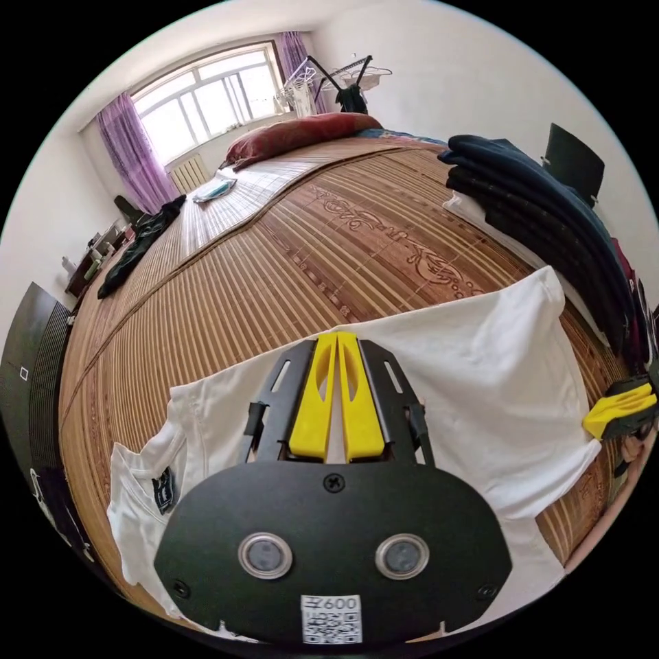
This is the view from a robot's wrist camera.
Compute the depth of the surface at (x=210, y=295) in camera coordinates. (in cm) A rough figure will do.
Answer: about 28 cm
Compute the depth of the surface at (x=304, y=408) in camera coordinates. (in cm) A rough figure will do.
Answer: about 8 cm
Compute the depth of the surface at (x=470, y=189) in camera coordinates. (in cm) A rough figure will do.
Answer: about 19 cm
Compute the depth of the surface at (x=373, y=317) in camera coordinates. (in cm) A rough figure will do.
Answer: about 21 cm
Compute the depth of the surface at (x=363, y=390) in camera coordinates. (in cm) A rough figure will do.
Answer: about 9 cm
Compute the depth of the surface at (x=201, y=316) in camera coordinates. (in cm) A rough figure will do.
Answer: about 26 cm
